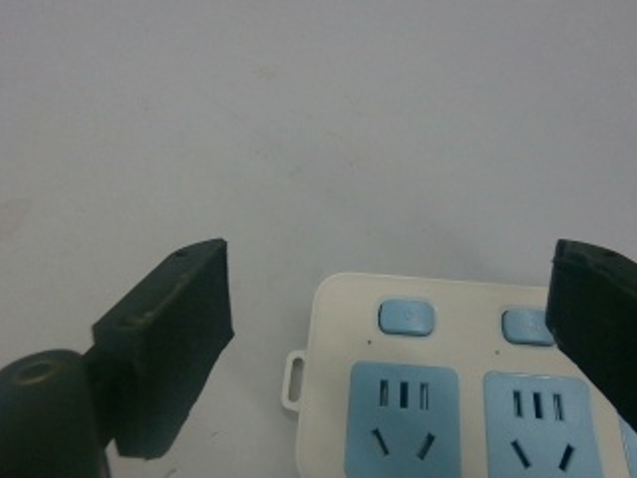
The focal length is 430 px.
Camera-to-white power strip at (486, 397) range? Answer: 0.131 m
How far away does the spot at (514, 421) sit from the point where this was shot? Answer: 0.128 m
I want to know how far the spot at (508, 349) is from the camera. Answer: 0.138 m
